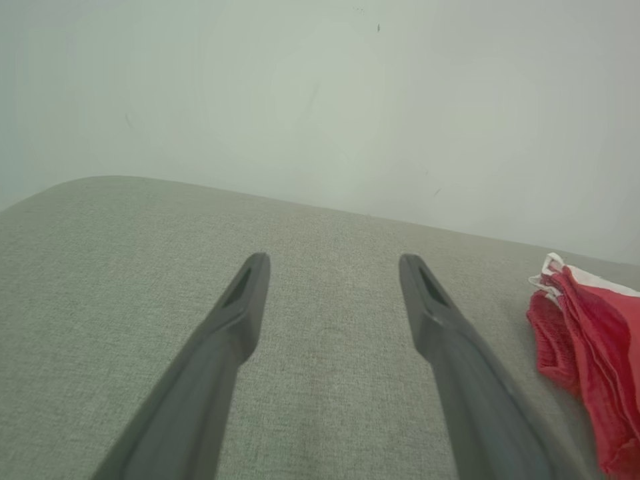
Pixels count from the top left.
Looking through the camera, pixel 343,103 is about 56.8 centimeters away.
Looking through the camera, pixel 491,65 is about 53.5 centimeters away.
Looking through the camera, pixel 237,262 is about 30.0 centimeters away.
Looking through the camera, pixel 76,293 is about 24.1 centimeters away.
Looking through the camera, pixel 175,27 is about 52.0 centimeters away.
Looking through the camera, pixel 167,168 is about 62.5 centimeters away.
